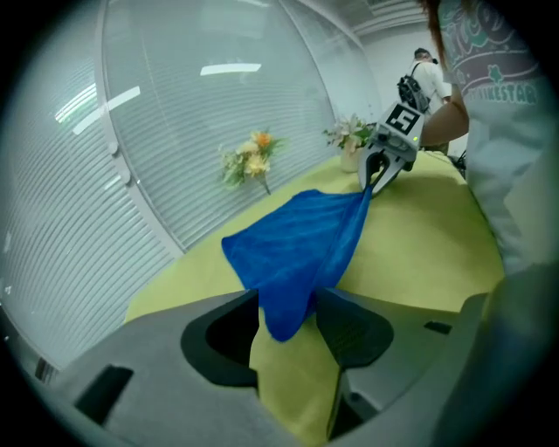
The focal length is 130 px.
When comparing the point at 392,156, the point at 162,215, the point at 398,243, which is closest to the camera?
the point at 398,243

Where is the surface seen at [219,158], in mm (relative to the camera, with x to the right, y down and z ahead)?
(-214, -219, 391)

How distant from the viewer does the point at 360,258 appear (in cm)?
15.7

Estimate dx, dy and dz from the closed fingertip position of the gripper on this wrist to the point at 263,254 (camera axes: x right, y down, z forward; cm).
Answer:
(-3.7, -0.8, 7.7)

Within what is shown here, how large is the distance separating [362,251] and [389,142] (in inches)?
9.08

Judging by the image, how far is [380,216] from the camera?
0.203m

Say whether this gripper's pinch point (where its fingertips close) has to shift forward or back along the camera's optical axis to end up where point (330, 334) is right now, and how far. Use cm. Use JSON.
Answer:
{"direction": "back", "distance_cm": 4.0}

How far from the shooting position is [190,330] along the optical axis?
34mm

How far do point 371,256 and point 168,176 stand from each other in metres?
0.517

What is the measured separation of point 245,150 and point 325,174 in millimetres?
313

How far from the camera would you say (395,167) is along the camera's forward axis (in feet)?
0.677

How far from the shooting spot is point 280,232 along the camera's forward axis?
0.834 ft

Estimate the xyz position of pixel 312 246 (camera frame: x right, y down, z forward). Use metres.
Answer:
(0.044, 0.035, 0.197)

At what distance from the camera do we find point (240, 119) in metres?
0.398

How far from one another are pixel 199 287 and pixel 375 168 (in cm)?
45.2

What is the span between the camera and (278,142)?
0.389 meters

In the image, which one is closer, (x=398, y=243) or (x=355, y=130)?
(x=398, y=243)

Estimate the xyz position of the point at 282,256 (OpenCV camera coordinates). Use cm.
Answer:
(-0.2, 4.8, 18.9)

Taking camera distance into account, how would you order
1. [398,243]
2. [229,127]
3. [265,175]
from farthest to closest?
[265,175]
[229,127]
[398,243]

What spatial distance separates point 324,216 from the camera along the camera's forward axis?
0.817 feet

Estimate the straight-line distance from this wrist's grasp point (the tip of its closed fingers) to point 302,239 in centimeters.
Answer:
11.2

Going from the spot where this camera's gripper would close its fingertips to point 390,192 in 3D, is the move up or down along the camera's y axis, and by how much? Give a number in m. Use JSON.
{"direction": "up", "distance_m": 0.124}

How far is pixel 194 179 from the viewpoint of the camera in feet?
1.176

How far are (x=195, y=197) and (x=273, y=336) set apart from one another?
1.400 ft

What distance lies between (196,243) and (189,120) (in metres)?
0.402

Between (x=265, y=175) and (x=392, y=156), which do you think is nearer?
(x=392, y=156)
